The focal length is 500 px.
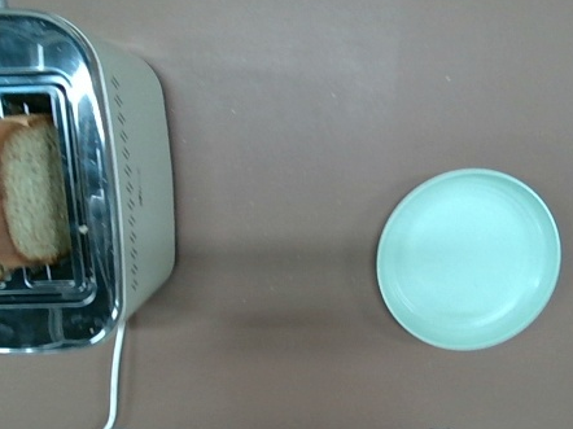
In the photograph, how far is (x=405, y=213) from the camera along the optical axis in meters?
0.53

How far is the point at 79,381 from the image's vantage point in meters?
0.58

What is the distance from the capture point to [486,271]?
54.5 centimetres

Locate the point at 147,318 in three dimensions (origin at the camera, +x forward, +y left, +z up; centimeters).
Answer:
(57.2, 15.8, -11.8)

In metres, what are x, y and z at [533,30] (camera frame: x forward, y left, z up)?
(0.515, -0.254, 0.190)

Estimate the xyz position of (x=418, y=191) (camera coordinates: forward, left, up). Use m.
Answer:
(0.523, -0.138, 0.024)

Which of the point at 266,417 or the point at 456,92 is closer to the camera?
the point at 456,92

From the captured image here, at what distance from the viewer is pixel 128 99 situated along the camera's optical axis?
0.42 m

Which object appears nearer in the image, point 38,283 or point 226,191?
point 38,283

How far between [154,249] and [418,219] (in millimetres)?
274

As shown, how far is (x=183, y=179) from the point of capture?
1.801 ft

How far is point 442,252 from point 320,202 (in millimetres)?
145

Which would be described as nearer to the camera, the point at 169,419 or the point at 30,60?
the point at 30,60

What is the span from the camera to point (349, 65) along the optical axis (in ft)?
1.73

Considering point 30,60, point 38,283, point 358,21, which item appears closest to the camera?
point 30,60

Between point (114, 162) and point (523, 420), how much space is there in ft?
1.76

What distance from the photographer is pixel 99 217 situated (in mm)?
375

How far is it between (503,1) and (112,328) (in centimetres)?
48.5

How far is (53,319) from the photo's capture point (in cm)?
38.5

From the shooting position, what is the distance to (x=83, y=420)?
23.29 inches

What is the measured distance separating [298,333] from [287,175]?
0.590 feet

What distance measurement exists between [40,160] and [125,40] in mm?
212

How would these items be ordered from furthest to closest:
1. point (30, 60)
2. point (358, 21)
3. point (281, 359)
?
1. point (281, 359)
2. point (358, 21)
3. point (30, 60)
